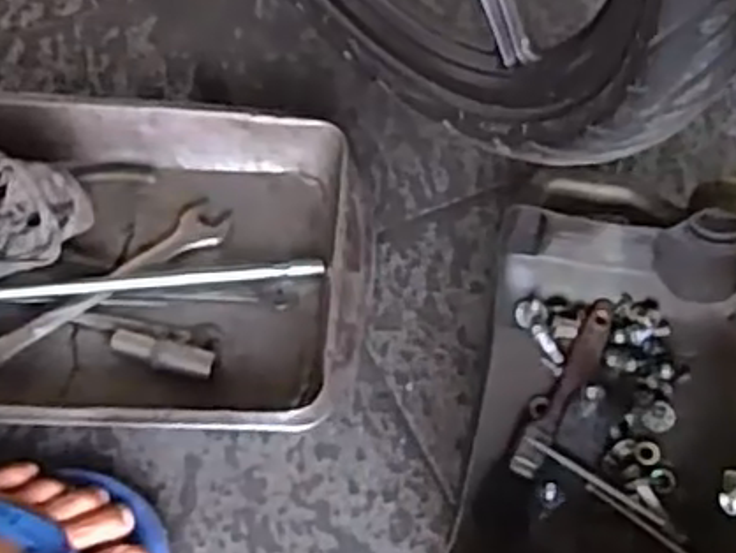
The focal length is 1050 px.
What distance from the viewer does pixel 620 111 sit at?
571 mm

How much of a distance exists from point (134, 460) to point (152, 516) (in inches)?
1.92

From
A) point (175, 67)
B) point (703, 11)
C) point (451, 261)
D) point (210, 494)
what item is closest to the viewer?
point (703, 11)

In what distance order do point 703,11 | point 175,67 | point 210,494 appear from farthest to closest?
point 175,67, point 210,494, point 703,11

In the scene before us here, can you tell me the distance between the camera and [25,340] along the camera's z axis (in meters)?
0.68

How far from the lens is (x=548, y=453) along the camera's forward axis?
25.12 inches

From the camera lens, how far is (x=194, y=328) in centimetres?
69.8

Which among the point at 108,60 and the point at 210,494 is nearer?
the point at 210,494

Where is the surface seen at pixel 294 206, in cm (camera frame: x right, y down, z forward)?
(-5.1, -5.0, 75.1)

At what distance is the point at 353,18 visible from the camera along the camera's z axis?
78.0 centimetres

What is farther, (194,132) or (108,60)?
(108,60)

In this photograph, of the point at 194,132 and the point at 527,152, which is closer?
the point at 527,152

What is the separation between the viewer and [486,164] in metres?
0.78

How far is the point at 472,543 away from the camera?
24.81 inches

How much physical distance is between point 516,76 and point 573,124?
2.91 inches

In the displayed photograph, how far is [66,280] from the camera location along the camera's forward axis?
69.9cm

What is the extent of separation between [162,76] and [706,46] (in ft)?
1.50

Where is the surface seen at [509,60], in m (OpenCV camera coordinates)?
(0.092, -0.140, 0.669)

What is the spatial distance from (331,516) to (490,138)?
0.888 feet

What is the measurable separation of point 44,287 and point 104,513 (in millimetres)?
163

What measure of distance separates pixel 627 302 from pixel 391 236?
0.17m

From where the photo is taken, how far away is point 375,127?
2.632 feet

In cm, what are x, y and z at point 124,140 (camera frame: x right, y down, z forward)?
(-17.3, -9.7, 75.6)
